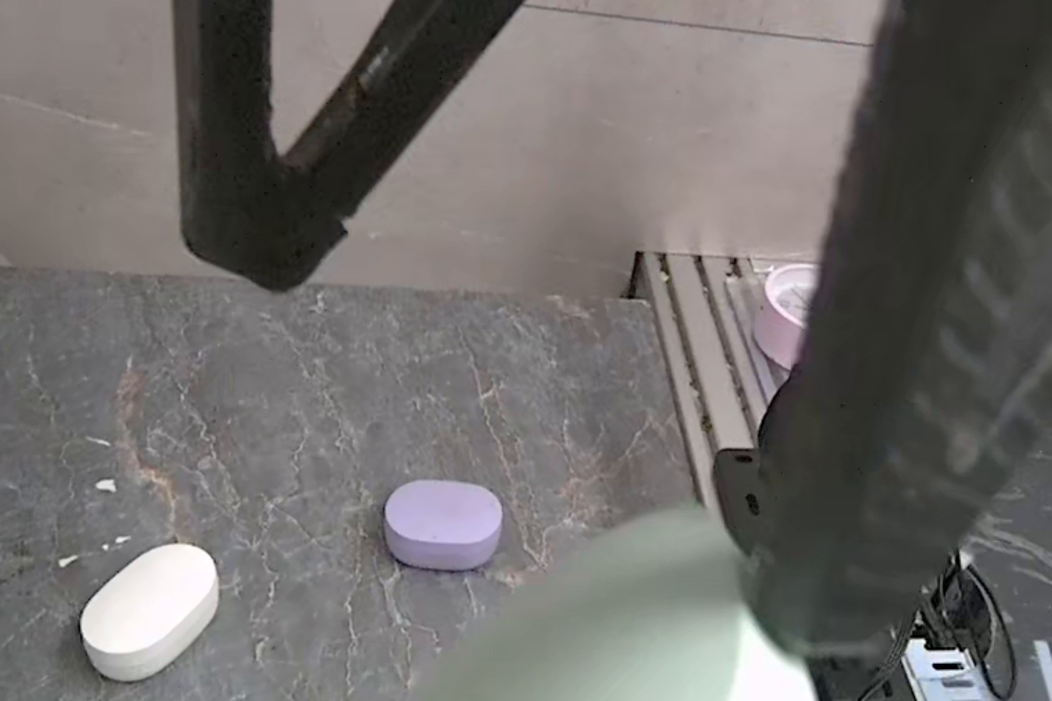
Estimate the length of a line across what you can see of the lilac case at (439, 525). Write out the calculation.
Physical span ≈ 5.9 cm
Edges: (384, 525), (502, 525)
Span in pixels = 502 - 384 = 118 px
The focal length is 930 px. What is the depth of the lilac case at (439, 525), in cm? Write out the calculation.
Depth = focal length × physical span / span in pixels = 930 × 5.9 / 118 = 46.5 cm
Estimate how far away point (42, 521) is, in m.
0.465
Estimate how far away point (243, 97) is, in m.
0.112
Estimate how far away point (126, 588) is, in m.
0.415
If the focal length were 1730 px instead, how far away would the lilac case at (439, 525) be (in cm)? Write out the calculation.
Depth = focal length × physical span / span in pixels = 1730 × 5.9 / 118 = 86.5 cm
